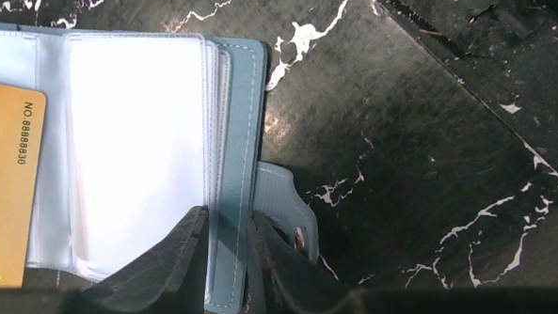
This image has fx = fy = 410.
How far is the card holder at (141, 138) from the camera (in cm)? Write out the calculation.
True size ~ 9.8 cm
Edges: (83, 276), (99, 31)
Size in pixels = sqrt((99 - 83)**2 + (276 - 31)**2) = 246 px
Distance from the camera = focal length * true size / size in pixels = 410 * 9.8 / 246 = 16.3 cm
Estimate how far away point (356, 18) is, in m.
0.13
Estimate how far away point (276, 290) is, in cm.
7.7
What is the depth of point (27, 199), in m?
0.16
